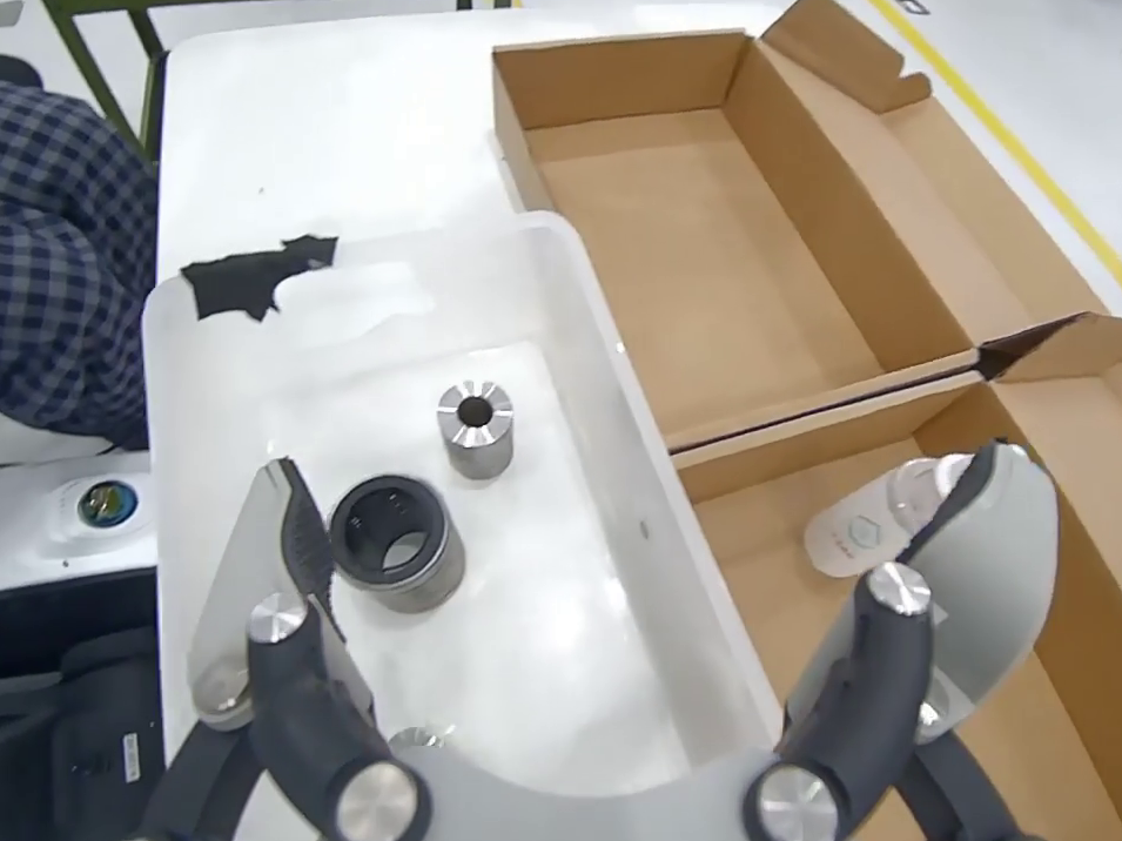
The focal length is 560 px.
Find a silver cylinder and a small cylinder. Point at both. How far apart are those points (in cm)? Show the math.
Silver cylinder: pixel (472, 412), depth: about 29.0 cm
Small cylinder: pixel (394, 537), depth: about 28.5 cm
Difference across the image: about 7.5 cm
Depth difference = 29.0 - 28.5 = 0.5 cm
Distance = sqrt(difference across the image^2 + depth difference^2) = sqrt(7.5^2 + 0.5^2) = 7.5 cm
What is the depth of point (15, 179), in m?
0.46
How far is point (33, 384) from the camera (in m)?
0.46
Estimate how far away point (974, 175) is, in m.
0.51
